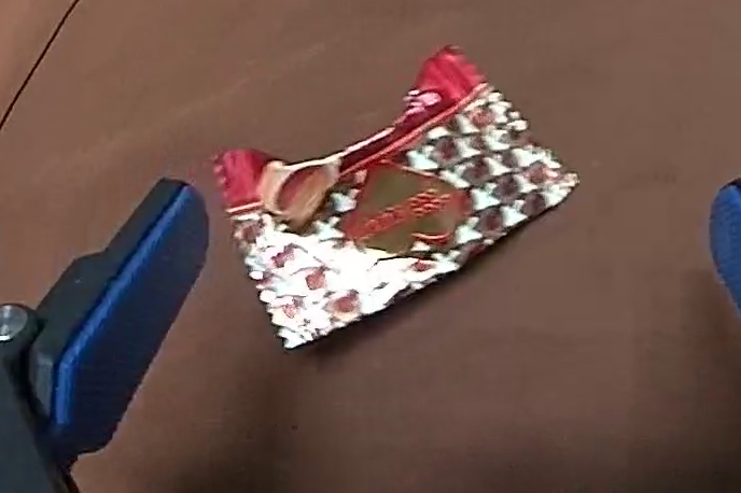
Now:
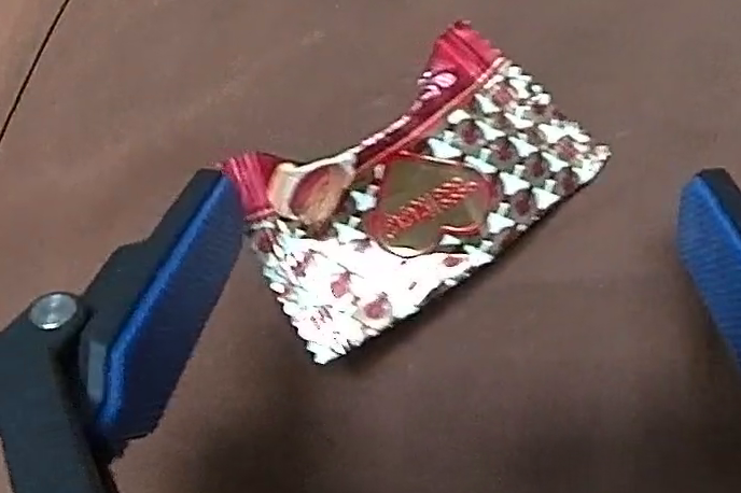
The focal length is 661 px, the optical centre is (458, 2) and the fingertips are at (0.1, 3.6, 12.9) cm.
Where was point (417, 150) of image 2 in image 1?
[397, 160]
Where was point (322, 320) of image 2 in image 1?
[295, 308]
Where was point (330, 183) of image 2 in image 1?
[314, 183]
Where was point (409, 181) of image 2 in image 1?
[388, 188]
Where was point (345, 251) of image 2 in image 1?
[323, 247]
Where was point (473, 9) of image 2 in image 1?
[464, 36]
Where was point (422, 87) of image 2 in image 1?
[408, 104]
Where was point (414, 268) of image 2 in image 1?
[384, 269]
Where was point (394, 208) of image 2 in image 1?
[371, 212]
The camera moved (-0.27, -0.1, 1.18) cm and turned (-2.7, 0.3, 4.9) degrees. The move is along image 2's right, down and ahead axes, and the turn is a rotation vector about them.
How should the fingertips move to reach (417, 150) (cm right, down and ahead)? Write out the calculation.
Match in image 1: (397, 160)
Lens distortion: too large to triangulate
Depth by eye ≈ 14.5 cm
Right of the camera = (x - centre x) · depth / focal length = (417 - 458) · 14.5 / 661 = -0.9 cm
Down from the camera = (y - centre y) · depth / focal length = (150 - 2) · 14.5 / 661 = 3.2 cm
Offset = (right, down, depth) - fingertips = (-0.9, 3.2, 14.5) - (0.1, 3.6, 12.9) = (-1.0, -0.4, 1.6) cm
Between the fingers? no
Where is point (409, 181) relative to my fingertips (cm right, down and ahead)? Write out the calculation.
Match in image 1: (388, 188)
Lens distortion: too large to triangulate
Depth by eye ≈ 14.0 cm
Right of the camera = (x - centre x) · depth / focal length = (409 - 458) · 14.0 / 661 = -1.0 cm
Down from the camera = (y - centre y) · depth / focal length = (181 - 2) · 14.0 / 661 = 3.8 cm
Offset = (right, down, depth) - fingertips = (-1.0, 3.8, 14.0) - (0.1, 3.6, 12.9) = (-1.1, 0.2, 1.1) cm
Between the fingers? maybe
